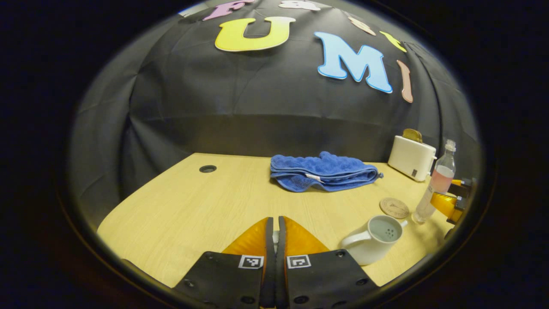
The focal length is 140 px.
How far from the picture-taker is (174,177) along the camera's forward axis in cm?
33.7

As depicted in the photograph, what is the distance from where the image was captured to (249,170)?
442 millimetres

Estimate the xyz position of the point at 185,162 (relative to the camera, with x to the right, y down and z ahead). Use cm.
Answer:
(-34.7, 2.0, 45.7)

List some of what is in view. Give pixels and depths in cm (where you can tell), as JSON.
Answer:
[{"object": "blue towel", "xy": [322, 173], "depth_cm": 35.9}, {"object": "coaster", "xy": [394, 207]}]

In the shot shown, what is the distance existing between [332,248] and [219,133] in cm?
54.1

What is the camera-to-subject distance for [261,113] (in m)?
0.474

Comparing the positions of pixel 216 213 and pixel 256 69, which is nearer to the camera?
pixel 216 213

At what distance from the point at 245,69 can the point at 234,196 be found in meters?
0.491

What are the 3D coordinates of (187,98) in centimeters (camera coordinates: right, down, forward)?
(-35.6, -27.7, 42.6)

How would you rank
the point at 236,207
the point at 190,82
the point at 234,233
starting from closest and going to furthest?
1. the point at 234,233
2. the point at 236,207
3. the point at 190,82

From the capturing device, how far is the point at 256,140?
51.7 centimetres

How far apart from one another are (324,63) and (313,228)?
60.7cm

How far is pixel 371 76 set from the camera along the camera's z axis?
376 millimetres

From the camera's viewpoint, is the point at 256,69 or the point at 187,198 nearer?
the point at 187,198

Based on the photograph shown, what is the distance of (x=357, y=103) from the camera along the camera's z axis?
0.438 metres

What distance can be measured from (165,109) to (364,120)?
85.7 centimetres

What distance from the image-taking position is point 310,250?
7.6cm

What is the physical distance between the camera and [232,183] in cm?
35.1
